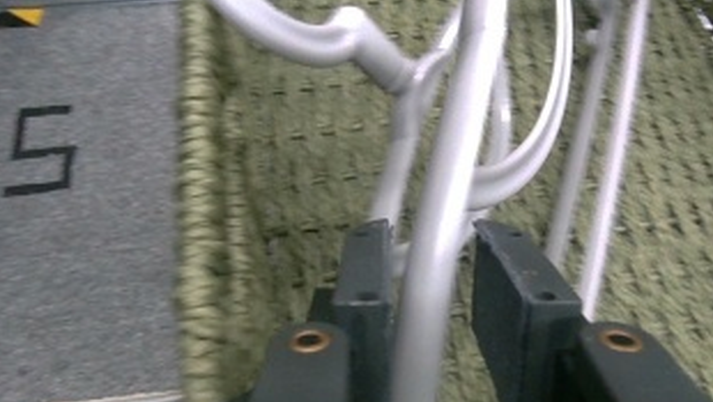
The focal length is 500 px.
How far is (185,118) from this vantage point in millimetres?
107

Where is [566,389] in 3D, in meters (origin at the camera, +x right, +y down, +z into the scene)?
(0.032, 0.029, 0.072)

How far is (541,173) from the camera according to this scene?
0.754ft

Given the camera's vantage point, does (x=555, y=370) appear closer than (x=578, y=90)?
Yes

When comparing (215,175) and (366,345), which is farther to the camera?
(215,175)

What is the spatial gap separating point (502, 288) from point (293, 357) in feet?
0.125

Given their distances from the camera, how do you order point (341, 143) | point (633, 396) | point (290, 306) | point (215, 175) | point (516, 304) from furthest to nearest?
1. point (341, 143)
2. point (290, 306)
3. point (215, 175)
4. point (516, 304)
5. point (633, 396)

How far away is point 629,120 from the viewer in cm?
24.2

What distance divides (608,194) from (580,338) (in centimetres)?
17.9

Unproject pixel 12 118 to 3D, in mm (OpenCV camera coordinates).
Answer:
(-636, -152, 981)

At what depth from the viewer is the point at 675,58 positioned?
0.854 feet

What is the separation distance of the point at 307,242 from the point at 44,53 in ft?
3.510

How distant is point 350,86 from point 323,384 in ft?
0.679

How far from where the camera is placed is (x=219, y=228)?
10.8 cm

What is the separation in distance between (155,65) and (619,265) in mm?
1032

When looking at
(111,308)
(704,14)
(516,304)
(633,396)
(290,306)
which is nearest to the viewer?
(633,396)

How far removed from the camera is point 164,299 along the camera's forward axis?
2.729 ft

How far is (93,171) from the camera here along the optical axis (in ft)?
3.068

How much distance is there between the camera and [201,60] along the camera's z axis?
11.3cm

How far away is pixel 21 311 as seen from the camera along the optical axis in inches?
32.53

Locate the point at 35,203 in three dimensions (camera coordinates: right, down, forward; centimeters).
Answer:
(-55.6, 0.5, 90.8)

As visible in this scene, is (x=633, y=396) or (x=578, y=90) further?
(x=578, y=90)

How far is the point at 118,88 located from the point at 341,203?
0.942 m
